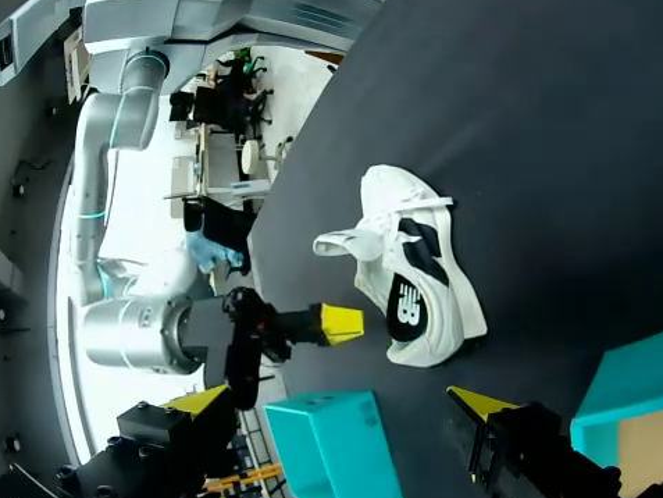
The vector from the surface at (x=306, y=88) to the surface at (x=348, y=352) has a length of 8.5ft.
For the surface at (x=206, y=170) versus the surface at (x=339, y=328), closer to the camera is the surface at (x=339, y=328).
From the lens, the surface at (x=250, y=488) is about 6.7ft away.
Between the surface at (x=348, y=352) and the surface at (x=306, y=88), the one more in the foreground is the surface at (x=348, y=352).
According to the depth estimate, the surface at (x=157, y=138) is 11.9ft from the camera.
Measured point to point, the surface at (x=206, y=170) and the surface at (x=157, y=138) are 4.6ft apart.
